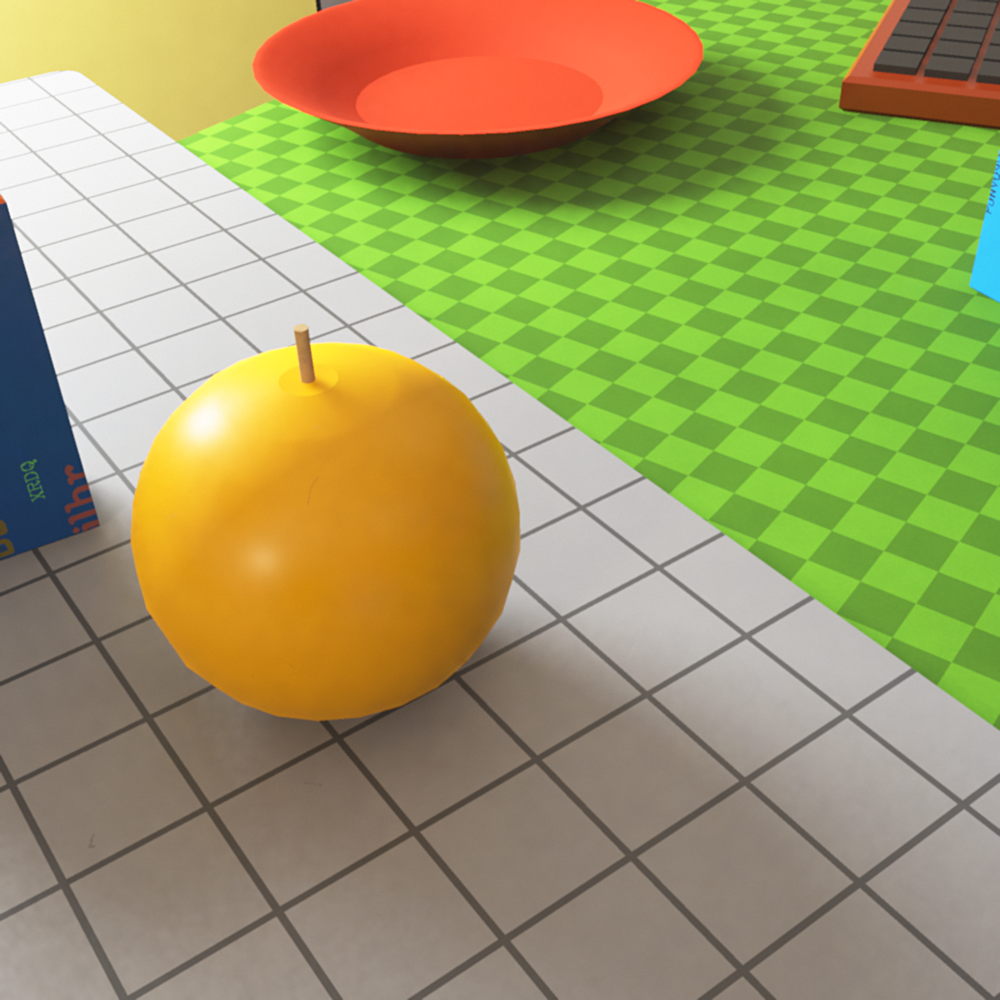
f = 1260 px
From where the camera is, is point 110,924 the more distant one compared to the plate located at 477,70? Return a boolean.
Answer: false
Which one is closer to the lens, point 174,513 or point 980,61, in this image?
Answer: When point 174,513 and point 980,61 are compared by distance to the camera, the closer is point 174,513.
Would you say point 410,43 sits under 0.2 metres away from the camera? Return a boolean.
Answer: false
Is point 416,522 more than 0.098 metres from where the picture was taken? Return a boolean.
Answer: true
